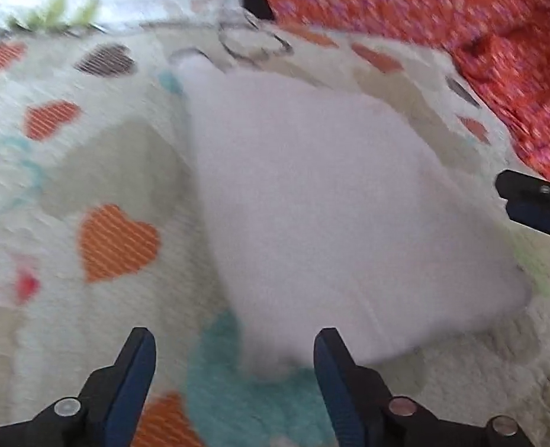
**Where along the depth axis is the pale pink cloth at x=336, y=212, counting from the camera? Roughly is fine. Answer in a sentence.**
The range from the camera to the pale pink cloth at x=336, y=212 is 22 cm.

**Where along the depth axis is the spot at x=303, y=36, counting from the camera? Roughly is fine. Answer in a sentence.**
The range from the camera to the spot at x=303, y=36 is 51 cm.

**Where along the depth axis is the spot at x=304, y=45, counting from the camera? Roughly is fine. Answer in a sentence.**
The range from the camera to the spot at x=304, y=45 is 48 cm.

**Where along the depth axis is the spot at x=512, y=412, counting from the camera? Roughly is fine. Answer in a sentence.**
The range from the camera to the spot at x=512, y=412 is 20 cm.

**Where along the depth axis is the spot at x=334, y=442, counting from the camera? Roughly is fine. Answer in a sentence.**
The range from the camera to the spot at x=334, y=442 is 17 cm.

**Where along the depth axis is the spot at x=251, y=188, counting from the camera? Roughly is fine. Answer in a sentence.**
The range from the camera to the spot at x=251, y=188 is 21 cm.

